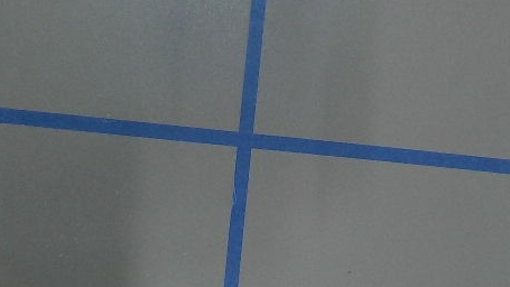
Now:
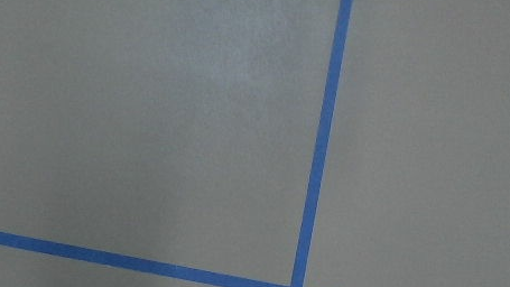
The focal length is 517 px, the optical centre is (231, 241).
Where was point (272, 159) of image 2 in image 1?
out of view
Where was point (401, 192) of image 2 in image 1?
[362, 3]
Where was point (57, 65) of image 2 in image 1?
out of view
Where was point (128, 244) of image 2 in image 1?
[42, 96]
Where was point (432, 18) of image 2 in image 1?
out of view
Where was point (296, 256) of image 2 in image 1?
[242, 92]
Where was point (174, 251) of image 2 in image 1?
[97, 99]
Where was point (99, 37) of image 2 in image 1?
out of view
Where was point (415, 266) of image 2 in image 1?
[384, 91]
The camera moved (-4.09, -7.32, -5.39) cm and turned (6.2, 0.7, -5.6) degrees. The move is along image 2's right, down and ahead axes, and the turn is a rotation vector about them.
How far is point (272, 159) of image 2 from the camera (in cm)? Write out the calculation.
Match in image 1: out of view, so can't triangulate
Depth by eye ≈ 41.6 cm
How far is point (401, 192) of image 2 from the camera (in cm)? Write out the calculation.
Match in image 1: (362, 3)
Lens distortion: small
Without the rotation = (362, 3) rotated by (-6.2, -0.7, 5.6) degrees = (369, 81)
Shift in y = 81 − 192 = -111 px
Pixels from centre = 81 − 241 = -160 px
Depth = (focal length × move down − pixels from centre × move ahead) ÷ shift = (517 × (-7.32) − (-160) × (-5.39)) ÷ (-111) = (-3784.44 − 862.4) ÷ (-111) = -4646.84 ÷ (-111) = 41.9 cm
